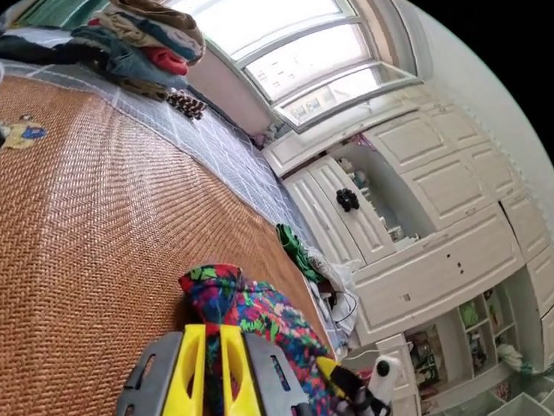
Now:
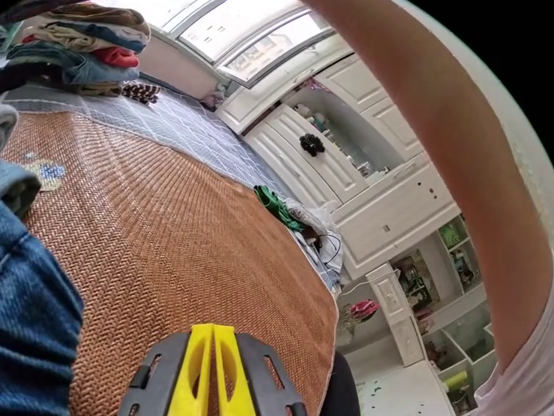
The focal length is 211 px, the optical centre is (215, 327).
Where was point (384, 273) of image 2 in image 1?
[395, 344]
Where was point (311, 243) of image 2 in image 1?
[325, 298]
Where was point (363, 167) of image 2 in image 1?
[394, 232]
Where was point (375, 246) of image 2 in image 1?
[392, 314]
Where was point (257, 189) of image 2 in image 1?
[279, 227]
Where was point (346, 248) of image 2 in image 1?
[361, 311]
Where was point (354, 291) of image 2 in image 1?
[361, 358]
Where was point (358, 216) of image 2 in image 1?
[380, 280]
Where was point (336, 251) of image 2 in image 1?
[350, 311]
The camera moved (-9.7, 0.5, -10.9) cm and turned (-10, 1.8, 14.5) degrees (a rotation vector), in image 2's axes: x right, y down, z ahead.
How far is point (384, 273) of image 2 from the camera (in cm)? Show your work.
Same point in image 1: (395, 344)
Lens distortion: too large to triangulate
Depth by eye ~ 171.2 cm
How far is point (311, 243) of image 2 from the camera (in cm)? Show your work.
Same point in image 1: (325, 298)
Lens distortion: too large to triangulate
Depth by eye ~ 159.1 cm
